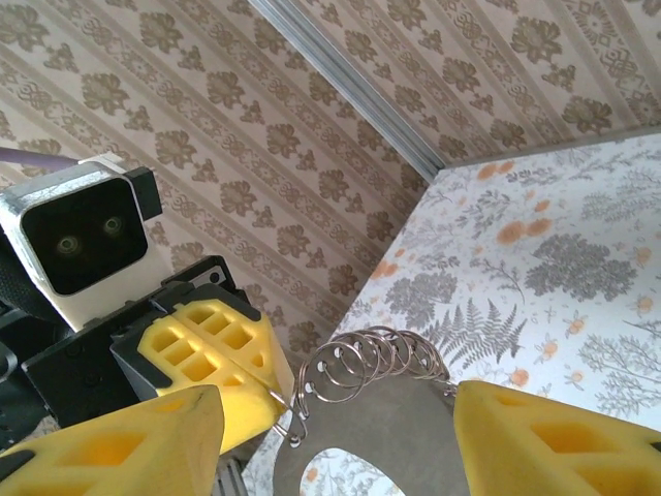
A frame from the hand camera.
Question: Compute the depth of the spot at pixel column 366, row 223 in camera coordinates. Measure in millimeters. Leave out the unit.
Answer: 864

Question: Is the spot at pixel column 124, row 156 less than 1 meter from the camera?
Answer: Yep

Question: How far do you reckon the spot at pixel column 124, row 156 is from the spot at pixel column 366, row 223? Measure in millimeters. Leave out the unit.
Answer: 473

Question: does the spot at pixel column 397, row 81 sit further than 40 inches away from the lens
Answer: Nope

